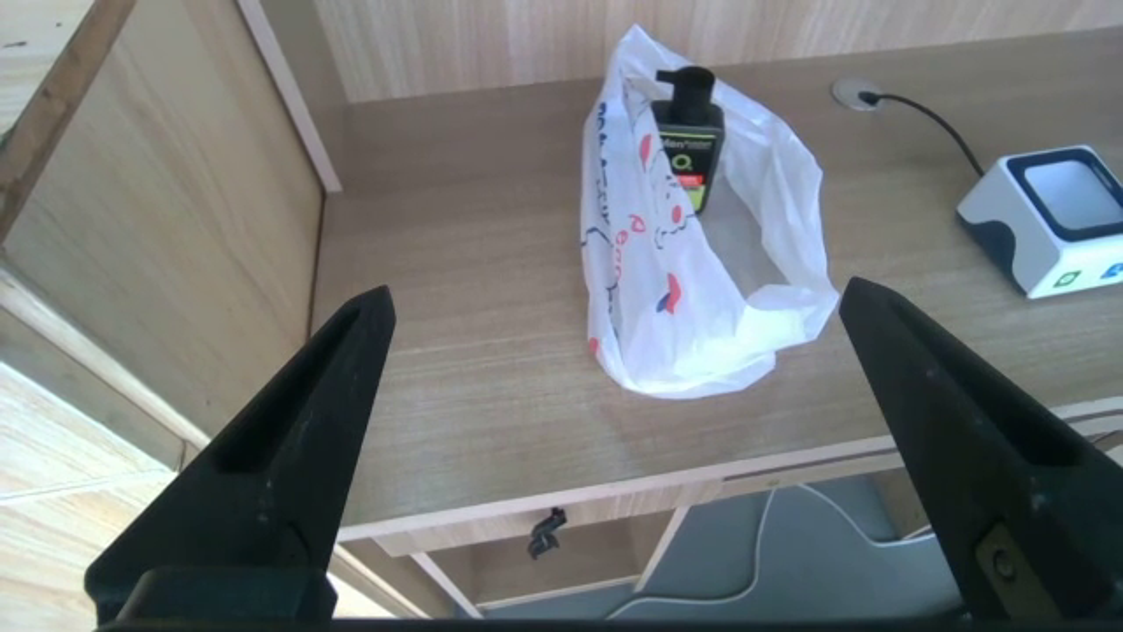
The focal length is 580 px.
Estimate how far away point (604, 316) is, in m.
0.410
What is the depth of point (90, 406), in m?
0.235
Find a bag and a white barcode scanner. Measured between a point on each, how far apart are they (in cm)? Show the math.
Bag: pixel (702, 334), depth: about 32.4 cm
White barcode scanner: pixel (1053, 220), depth: about 45.0 cm
Difference across the image: about 32.4 cm
Depth difference = 45.0 - 32.4 = 12.6 cm
Straight-line distance = sqrt(difference across the image^2 + depth difference^2) = sqrt(32.4^2 + 12.6^2) = 34.8 cm
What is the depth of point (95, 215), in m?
0.238
